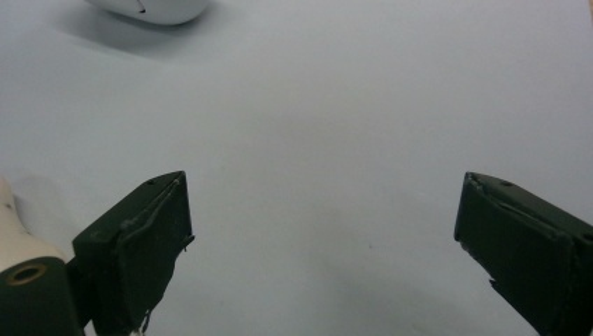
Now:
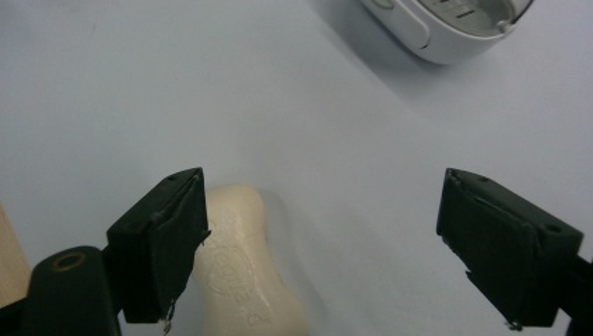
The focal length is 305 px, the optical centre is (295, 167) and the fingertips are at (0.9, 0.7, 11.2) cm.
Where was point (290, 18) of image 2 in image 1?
[41, 44]
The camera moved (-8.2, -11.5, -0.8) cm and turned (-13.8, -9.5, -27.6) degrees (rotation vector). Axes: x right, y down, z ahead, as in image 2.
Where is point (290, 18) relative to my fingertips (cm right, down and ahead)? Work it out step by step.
Match in image 1: (41, 44)
Lens distortion: small
With the camera's turn undone = (41, 44) rotated by (13.8, 9.5, 27.6) degrees = (185, -137)
Disparity in y = -137 − 18 = -155 px
Pixels from centre = -137 − 167 = -304 px
Depth = (focal length × move down − pixels from centre × move ahead) / disparity = (305 × (-11.5) − (-304) × (-0.8)) / (-155) = (-3507.5 − 243.2) / (-155) = -3750.7 / (-155) = 24.2 cm
Right of the camera = (x − centre x) × depth / focal length = (290 − 295) × 24.2 / 305 = -0.4 cm
Down from the camera = (y − centre y) × depth / focal length = (18 − 167) × 24.2 / 305 = -11.8 cm
From the fingertips = (right, down, depth) − fingertips = (-0.4, -11.8, 24.2) − (0.9, 0.7, 11.2) = (-1.3, -12.5, 13.0) cm
Between the fingers? no
